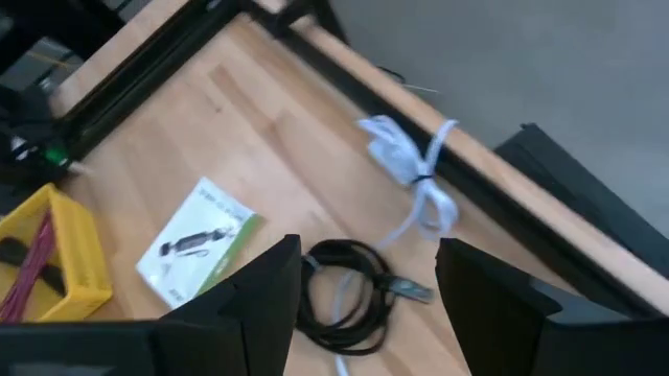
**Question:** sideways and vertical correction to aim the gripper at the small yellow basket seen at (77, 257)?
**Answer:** left by 11.3 inches; down by 5.3 inches

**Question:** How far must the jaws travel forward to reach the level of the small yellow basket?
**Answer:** 8.2 inches

